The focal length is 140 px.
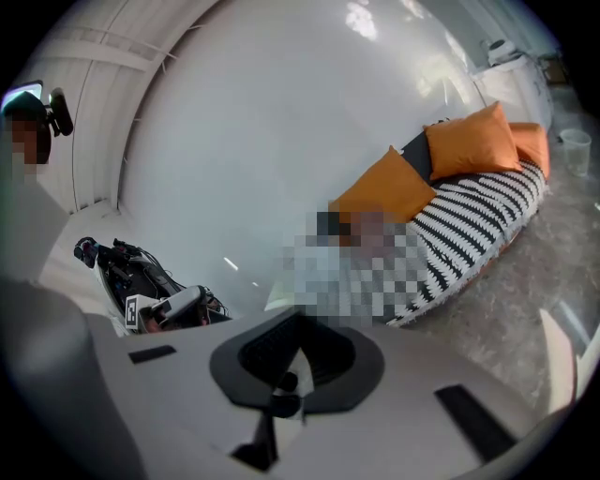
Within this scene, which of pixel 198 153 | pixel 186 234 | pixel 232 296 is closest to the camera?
pixel 198 153

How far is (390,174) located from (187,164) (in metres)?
1.416

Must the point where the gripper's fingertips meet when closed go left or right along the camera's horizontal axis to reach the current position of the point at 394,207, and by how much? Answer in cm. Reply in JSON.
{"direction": "right", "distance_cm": 46.8}

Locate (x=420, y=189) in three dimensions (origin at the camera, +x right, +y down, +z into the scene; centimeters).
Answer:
(60.2, -25.0, 57.5)

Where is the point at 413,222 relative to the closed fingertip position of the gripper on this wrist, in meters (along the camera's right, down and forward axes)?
(0.565, -0.134, 0.491)

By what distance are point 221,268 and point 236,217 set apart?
0.619 m

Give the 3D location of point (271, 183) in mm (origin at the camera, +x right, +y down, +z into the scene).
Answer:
(-199, -365, 881)

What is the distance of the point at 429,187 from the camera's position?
1.848ft

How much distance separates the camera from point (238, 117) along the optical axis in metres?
0.699

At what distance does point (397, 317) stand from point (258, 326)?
0.542 meters

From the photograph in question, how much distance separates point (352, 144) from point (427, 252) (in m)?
0.693

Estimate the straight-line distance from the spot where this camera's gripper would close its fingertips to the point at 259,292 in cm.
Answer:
144.0

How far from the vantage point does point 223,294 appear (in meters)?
1.485

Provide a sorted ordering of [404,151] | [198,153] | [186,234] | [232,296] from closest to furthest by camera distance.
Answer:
1. [404,151]
2. [198,153]
3. [186,234]
4. [232,296]

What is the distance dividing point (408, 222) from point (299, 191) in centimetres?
65.8

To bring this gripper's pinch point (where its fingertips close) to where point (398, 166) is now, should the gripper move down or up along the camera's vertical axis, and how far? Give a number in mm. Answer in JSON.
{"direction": "up", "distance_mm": 428}

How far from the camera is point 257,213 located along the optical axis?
0.988 meters

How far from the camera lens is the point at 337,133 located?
0.700 meters

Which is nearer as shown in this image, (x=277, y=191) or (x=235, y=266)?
(x=277, y=191)

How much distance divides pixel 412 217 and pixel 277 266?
3.392 feet

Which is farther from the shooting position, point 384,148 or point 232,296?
point 232,296

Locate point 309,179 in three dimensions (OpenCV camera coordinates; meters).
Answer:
(0.050, -0.371, 0.844)

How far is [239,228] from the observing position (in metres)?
1.062

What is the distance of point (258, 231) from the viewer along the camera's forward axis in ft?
3.456

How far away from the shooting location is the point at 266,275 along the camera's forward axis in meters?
1.252

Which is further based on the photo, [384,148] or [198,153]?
[198,153]

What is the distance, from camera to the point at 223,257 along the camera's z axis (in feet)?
4.013
